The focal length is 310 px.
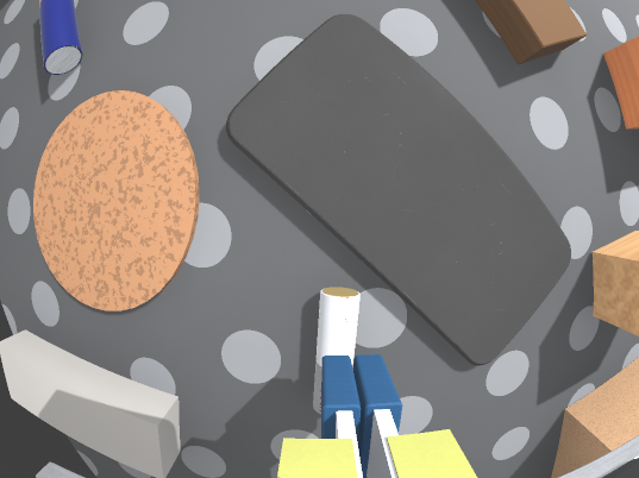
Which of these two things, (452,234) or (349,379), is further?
(452,234)

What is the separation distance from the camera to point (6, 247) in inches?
4.61

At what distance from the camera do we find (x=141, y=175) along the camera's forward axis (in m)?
0.11

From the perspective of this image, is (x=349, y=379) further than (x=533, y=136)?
No

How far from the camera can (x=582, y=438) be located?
0.10m

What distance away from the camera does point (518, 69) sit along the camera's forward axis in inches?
4.25

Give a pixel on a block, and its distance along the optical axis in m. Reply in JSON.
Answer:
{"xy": [93, 404], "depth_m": 0.100}

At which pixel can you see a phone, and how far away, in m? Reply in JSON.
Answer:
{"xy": [405, 183], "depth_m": 0.106}

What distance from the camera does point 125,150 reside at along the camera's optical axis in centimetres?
10.9

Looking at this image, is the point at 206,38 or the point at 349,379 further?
the point at 206,38

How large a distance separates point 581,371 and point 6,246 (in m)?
0.34

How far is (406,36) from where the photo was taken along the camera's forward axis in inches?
4.24

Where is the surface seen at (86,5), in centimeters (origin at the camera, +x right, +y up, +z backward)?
(-12.8, 13.0, -10.4)

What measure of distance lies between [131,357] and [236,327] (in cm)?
5.8

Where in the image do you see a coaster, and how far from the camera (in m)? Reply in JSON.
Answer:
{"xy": [117, 200], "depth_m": 0.111}

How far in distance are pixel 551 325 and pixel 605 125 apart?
11.0 centimetres

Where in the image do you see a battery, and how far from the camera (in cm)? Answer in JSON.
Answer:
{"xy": [334, 329], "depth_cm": 10.4}

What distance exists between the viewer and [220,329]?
0.12 metres

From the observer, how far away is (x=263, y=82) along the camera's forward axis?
0.336 ft

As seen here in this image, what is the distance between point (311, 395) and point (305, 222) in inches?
2.87

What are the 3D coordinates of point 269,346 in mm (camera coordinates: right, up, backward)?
(-20, -43, -120)
